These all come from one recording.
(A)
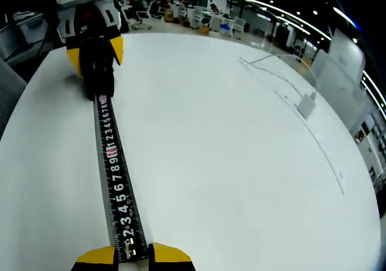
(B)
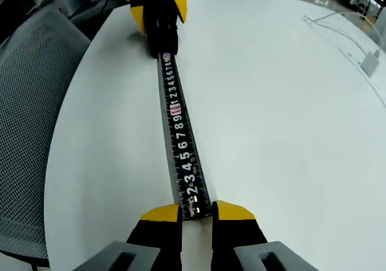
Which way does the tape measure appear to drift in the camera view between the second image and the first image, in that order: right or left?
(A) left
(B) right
A
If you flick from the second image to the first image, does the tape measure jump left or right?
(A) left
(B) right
A
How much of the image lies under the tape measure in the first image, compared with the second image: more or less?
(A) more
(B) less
B
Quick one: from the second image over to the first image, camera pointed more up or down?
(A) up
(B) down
A
